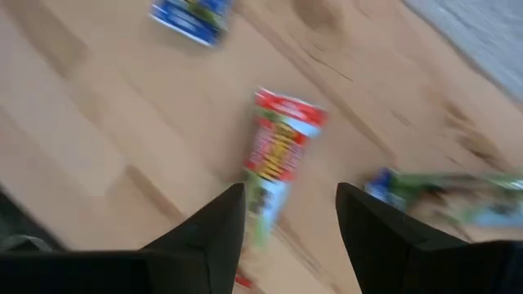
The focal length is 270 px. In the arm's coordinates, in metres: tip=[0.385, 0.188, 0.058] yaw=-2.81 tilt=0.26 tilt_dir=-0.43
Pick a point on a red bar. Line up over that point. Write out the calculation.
Red bar: pixel (273, 167)
Spot straight below the gripper: (299, 160)
Offset right in the image ≈ -0.014 m
Offset up in the image ≈ -0.001 m
Image right, in the arm's axes = (cos(yaw), sin(yaw)) = (cos(-2.81), sin(-2.81)) = (-0.946, -0.326)
Image up, in the arm's axes = (-sin(yaw), cos(yaw)) = (0.326, -0.946)
Move = offset right * image right + offset up * image up = -0.014 * (-0.946, -0.326) + (-0.001) * (0.326, -0.946) = (0.013, 0.006) m
Goal = tip + move = (0.385, 0.188) + (0.013, 0.006) = (0.398, 0.194) m
Distance to move = sqrt(0.013^2 + 0.006^2) = 0.014 m
Lined up before the move (within 0.02 m)? 0.014 < 0.02, so yes
